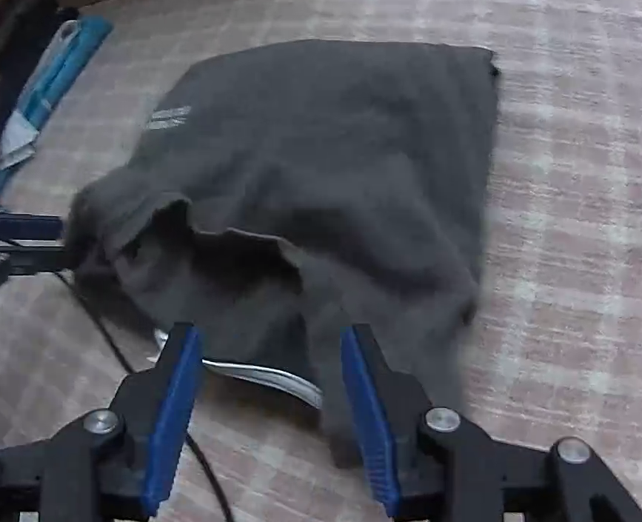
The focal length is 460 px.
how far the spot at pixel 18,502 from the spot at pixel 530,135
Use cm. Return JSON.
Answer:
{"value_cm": 27.1}
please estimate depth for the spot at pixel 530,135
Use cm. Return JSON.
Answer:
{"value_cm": 23.5}
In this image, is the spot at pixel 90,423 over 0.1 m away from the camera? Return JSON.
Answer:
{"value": false}
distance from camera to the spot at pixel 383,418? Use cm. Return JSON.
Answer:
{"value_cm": 8.3}
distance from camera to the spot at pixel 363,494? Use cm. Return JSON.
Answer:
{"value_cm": 18.8}
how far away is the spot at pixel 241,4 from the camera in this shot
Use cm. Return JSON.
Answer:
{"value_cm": 39.4}
